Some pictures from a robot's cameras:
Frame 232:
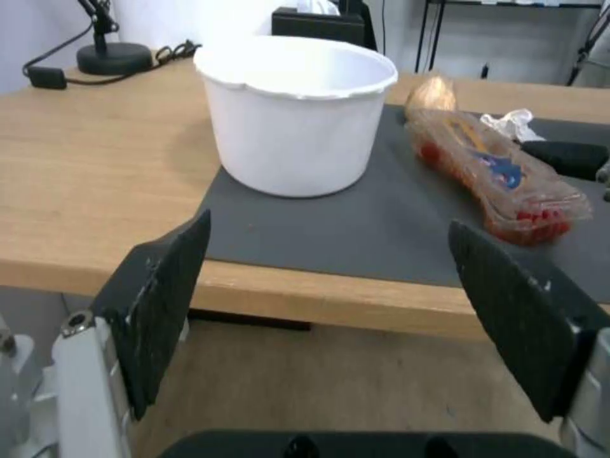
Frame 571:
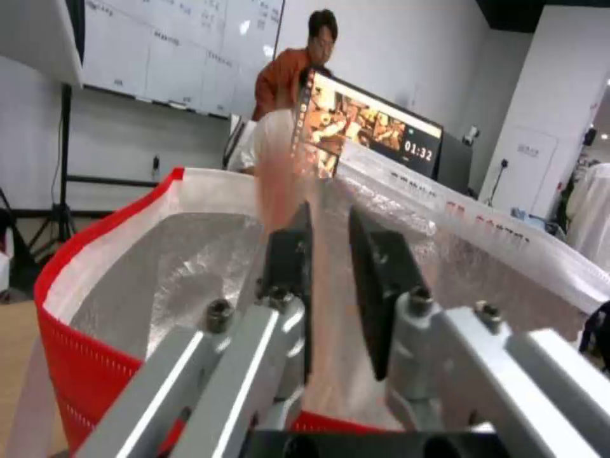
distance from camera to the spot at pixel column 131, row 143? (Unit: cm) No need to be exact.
258
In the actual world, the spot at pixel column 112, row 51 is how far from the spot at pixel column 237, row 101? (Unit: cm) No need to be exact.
106
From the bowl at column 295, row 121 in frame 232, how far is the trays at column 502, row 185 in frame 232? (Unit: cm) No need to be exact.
21
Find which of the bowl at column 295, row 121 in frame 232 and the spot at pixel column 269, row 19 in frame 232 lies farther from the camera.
spot at pixel column 269, row 19 in frame 232
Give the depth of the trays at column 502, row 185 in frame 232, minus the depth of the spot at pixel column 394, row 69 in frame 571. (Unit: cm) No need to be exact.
-391
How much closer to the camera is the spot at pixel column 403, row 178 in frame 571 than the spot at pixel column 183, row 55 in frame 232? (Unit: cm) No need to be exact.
42
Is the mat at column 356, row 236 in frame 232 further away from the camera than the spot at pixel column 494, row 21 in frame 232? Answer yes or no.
no
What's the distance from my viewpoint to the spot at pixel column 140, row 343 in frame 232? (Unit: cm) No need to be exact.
8
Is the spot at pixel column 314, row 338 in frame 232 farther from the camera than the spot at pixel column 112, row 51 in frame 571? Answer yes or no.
no
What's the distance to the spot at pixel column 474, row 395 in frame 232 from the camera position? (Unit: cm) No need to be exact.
114
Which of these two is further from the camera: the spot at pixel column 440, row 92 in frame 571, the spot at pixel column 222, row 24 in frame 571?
spot at pixel column 440, row 92 in frame 571
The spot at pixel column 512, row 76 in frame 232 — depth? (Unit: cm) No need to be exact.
283
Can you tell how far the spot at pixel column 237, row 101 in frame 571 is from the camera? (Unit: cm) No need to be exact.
295
